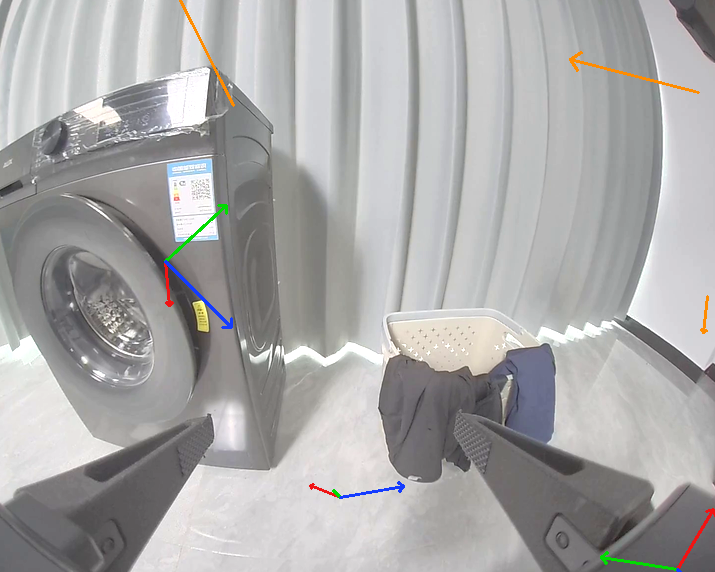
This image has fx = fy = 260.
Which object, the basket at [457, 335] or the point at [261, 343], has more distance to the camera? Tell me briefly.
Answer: Probably the basket at [457, 335].
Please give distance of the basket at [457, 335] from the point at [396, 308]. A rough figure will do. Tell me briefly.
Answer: ~29 centimetres
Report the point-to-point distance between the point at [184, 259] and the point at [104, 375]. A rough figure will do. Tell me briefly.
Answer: Estimated: 37 centimetres.
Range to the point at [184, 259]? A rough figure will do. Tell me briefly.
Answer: Approximately 32 centimetres.
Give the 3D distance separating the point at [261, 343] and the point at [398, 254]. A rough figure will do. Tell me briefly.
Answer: Around 57 centimetres, point to point.
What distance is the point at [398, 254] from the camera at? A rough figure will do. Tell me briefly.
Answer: 90 centimetres from the camera.
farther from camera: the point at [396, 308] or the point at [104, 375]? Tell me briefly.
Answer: That's the point at [396, 308].
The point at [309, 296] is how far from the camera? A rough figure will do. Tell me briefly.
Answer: 96 centimetres, roughly.
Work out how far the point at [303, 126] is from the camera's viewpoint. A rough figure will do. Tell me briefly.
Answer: The camera is 75 centimetres from the point at [303, 126].
